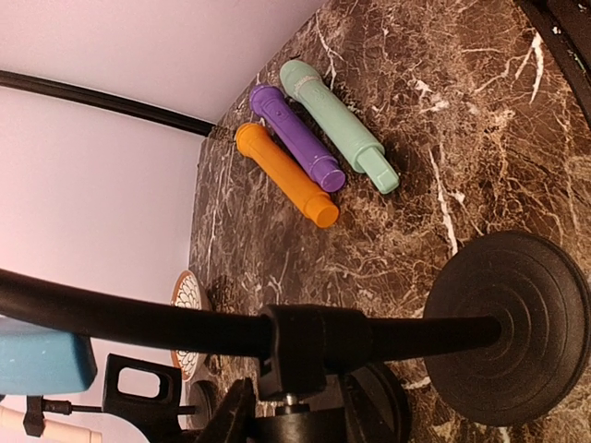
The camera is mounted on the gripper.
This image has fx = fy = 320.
What is the depth value of point (69, 332)?
A: 0.062 meters
B: 0.030 meters
C: 0.130 meters
D: 0.014 meters
A: 0.062 meters
What is the depth value of point (519, 393)?
A: 0.025 meters
B: 0.120 meters
C: 0.071 meters
D: 0.042 meters
B: 0.120 meters
What is the depth value of point (30, 153)?
A: 1.901 meters
B: 1.021 meters
C: 0.548 meters
C: 0.548 meters
